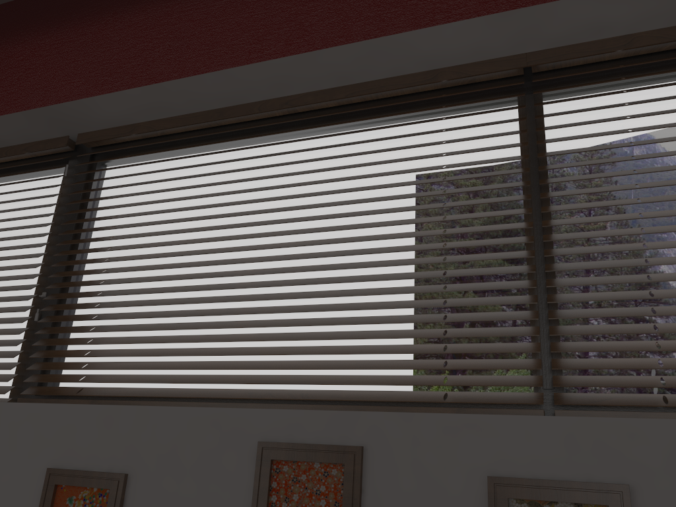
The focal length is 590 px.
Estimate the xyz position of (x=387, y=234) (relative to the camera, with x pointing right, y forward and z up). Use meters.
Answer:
(0.12, 1.46, 0.05)

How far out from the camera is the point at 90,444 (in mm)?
1206

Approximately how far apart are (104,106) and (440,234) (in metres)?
1.12

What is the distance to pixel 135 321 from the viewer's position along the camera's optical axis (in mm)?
1702

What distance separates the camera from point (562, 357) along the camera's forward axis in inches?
49.7

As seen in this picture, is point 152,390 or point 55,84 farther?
point 55,84

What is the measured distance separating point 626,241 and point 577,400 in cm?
38

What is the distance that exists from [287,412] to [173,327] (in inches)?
23.9

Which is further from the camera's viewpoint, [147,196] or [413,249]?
[147,196]

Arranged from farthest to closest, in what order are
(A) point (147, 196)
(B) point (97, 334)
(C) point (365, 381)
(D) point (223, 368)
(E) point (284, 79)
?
1. (A) point (147, 196)
2. (B) point (97, 334)
3. (E) point (284, 79)
4. (D) point (223, 368)
5. (C) point (365, 381)

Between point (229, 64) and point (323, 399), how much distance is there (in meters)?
0.92

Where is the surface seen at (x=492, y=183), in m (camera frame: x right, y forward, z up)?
(0.38, 1.46, 0.17)

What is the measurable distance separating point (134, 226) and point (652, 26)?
4.77 ft

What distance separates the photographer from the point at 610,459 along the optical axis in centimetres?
87

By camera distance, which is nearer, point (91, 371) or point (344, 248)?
point (344, 248)

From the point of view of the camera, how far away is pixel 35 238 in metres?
1.97

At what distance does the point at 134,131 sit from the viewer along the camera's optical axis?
1861mm

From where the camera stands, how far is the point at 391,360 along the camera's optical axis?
1345mm

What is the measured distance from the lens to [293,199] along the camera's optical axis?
1.66m

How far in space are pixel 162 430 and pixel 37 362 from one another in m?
0.80

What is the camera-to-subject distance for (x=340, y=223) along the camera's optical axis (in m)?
1.57

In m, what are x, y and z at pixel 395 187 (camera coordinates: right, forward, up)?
(0.14, 1.47, 0.17)

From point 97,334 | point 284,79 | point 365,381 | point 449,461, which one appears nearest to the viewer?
point 449,461
